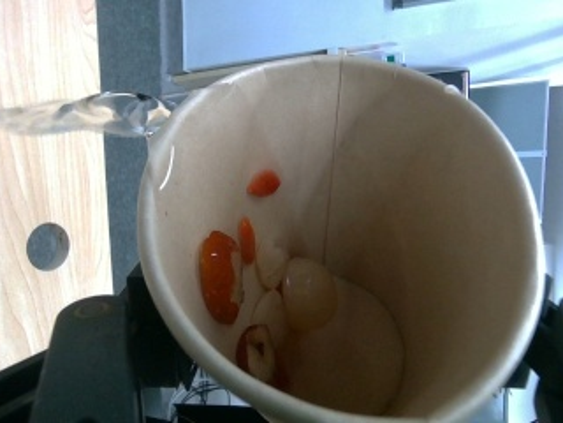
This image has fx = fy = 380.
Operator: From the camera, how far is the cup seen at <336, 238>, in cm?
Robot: 15.7cm
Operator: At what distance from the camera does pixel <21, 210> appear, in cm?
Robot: 37.2cm
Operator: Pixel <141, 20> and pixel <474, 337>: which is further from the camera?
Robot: pixel <141, 20>
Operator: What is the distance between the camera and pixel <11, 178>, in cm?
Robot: 36.2cm
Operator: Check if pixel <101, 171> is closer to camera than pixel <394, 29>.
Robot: yes
